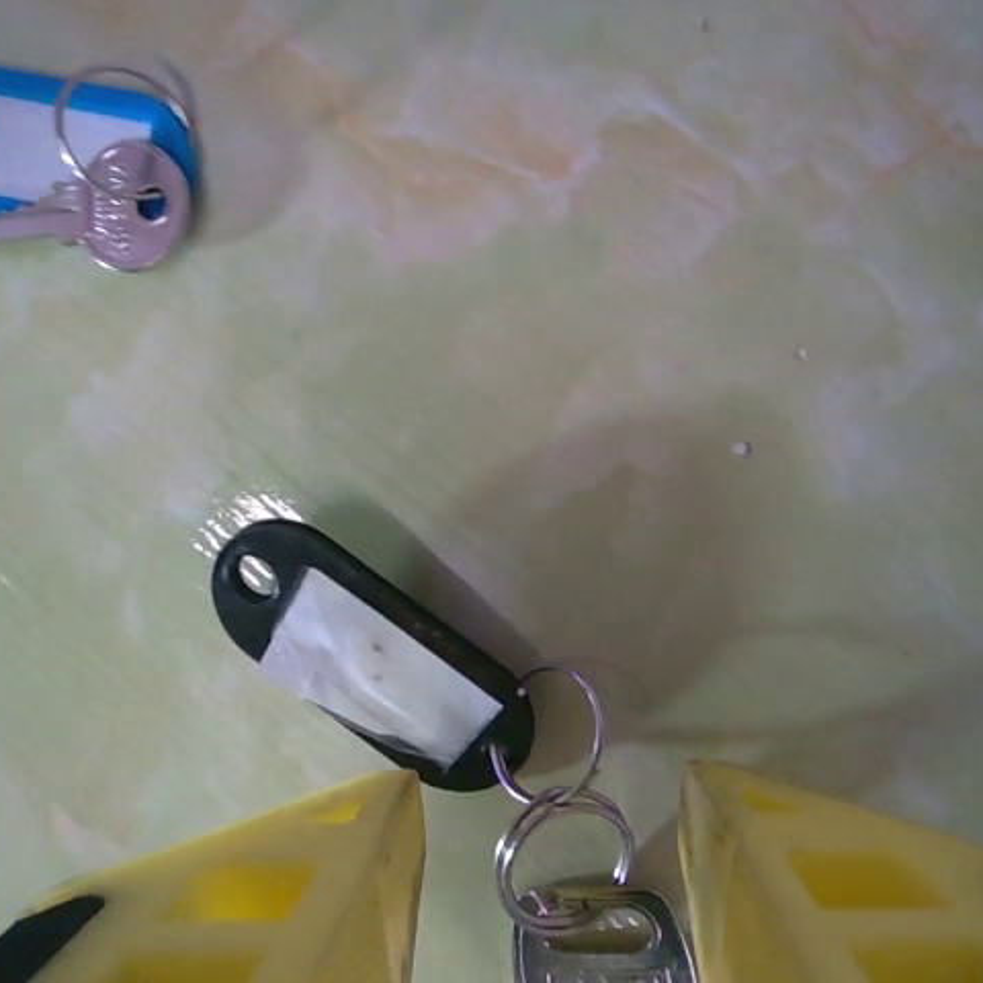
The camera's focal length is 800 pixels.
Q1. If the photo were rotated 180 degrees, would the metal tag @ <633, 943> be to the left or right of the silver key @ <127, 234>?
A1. left

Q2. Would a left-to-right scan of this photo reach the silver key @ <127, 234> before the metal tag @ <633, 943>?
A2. yes

